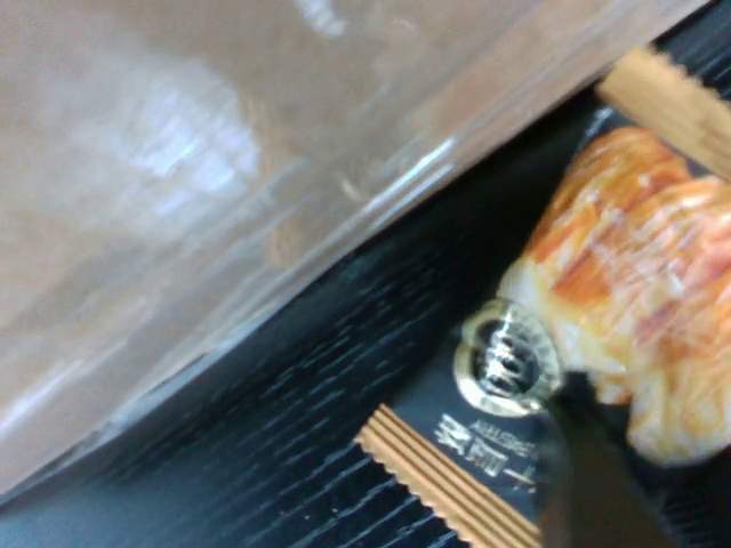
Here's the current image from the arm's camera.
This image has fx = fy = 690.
- point-to-point distance the point at x=472, y=267–the point at x=448, y=248 (centimetres): 0.7
- 3D dist the point at x=161, y=462 to the point at x=725, y=131 (centimetres): 14.1
- Euclidean the point at x=300, y=430–the point at x=346, y=260 (centimetres): 4.0
- the point at x=725, y=131 depth (centimetres): 12.6
